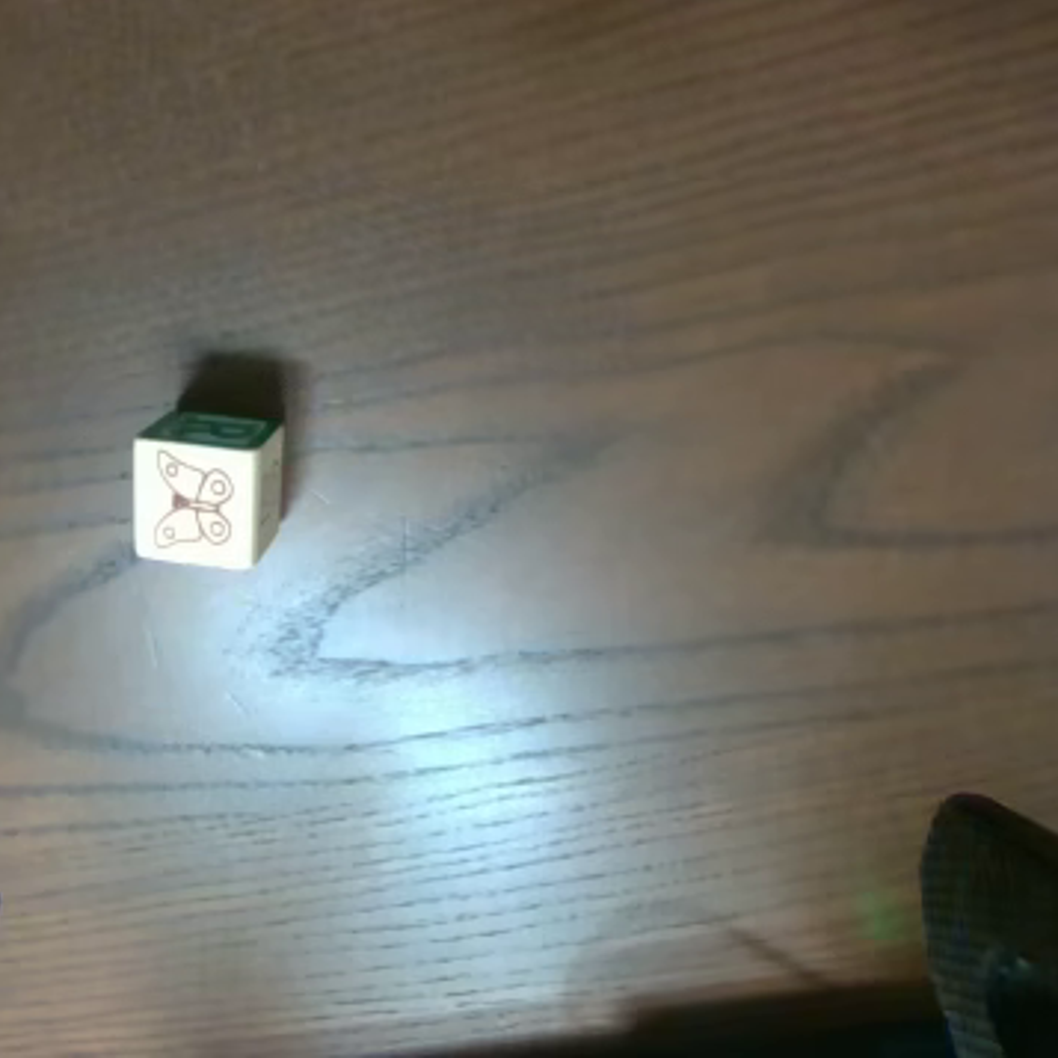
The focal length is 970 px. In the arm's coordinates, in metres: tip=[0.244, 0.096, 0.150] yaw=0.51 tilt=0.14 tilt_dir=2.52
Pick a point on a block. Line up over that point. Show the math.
Block: at (205, 454)
Spot straight below the gripper: (479, 464)
Error right in the image: about -0.063 m
Error up in the image: about 0.009 m
Image right, in the arm's axes = (cos(yaw), sin(yaw)) = (cos(0.51), sin(0.51)) = (0.873, 0.488)
Image up, in the arm's axes = (-sin(yaw), cos(yaw)) = (-0.488, 0.873)
Move = error right * image right + error up * image up = -0.063 * (0.873, 0.488) + 0.009 * (-0.488, 0.873) = (-0.059, -0.023) m
New position = tip + move = (0.244, 0.096) + (-0.059, -0.023) = (0.185, 0.073) m
Length of the move = sqrt((-0.059)^2 + (-0.023)^2) = 0.063 m
Lined up to begin with (within 0.02 m)? 0.063 >= 0.02, so no
